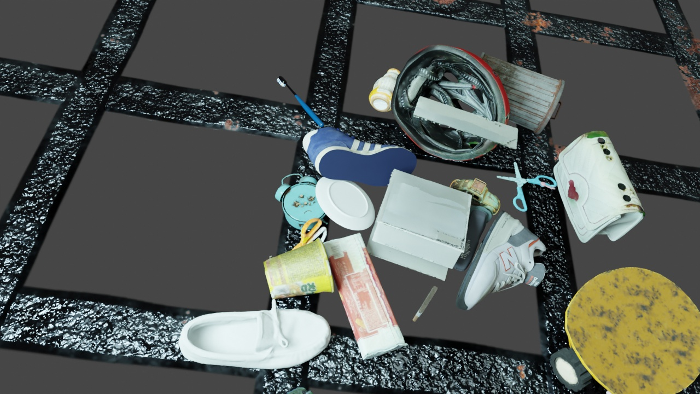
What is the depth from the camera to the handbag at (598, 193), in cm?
103.5
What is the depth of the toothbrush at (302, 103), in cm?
113.5
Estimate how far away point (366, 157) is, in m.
0.997
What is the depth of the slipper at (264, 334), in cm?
82.6
